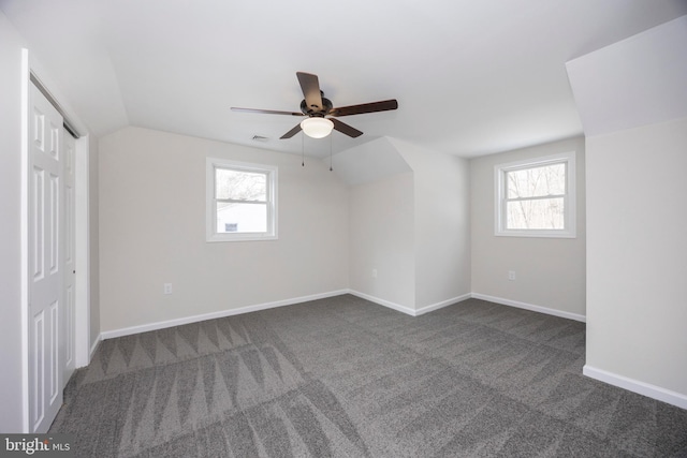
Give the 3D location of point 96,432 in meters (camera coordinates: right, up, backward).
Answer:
(-1.51, -1.24, -1.64)

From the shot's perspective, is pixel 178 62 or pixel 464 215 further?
pixel 464 215

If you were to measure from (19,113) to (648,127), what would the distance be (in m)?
3.94

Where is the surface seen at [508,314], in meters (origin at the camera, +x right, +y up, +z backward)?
(2.30, -1.20, -3.76)

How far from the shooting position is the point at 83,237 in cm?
249

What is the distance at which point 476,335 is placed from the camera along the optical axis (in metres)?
3.10

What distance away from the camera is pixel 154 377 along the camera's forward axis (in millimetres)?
2258

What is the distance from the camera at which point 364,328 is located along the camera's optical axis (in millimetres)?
3314

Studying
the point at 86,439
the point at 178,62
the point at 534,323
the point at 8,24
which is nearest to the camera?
the point at 8,24

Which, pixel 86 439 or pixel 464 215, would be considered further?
pixel 464 215

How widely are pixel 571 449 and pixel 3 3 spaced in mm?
3634

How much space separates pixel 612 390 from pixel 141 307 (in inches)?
181

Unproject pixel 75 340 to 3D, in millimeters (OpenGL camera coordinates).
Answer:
(-2395, -998, -2408)

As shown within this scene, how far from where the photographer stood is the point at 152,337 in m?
3.04

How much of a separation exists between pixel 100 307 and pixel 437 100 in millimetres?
4127

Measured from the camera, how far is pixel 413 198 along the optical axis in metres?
3.80

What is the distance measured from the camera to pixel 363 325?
3418 mm

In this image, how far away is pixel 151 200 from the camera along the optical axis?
3.24 meters

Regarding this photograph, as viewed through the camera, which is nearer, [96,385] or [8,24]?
[8,24]

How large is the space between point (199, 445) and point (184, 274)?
2.35 m

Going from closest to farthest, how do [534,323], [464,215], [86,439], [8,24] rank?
[8,24]
[86,439]
[534,323]
[464,215]

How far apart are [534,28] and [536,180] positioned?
3.00m

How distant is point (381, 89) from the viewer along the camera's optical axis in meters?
2.26
